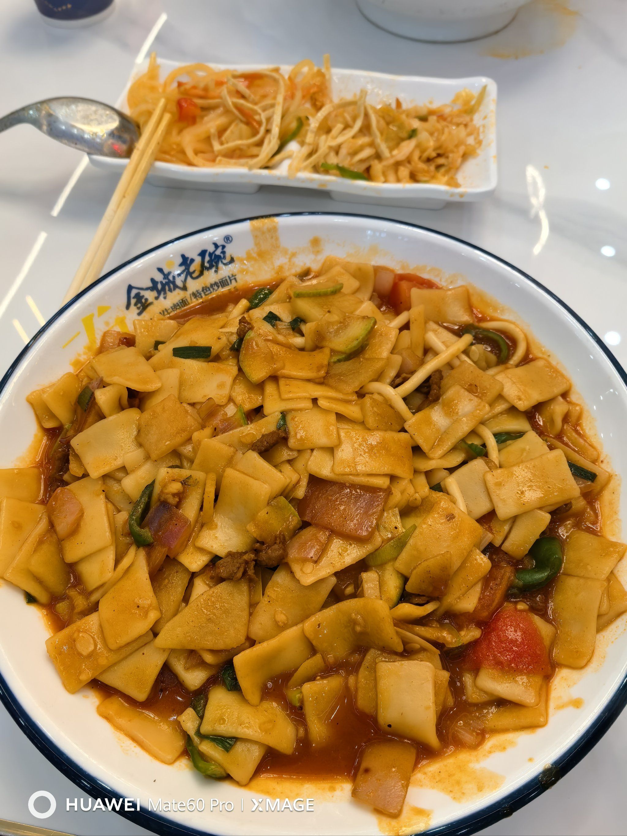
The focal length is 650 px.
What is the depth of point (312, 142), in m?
0.356
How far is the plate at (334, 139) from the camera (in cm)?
37.0
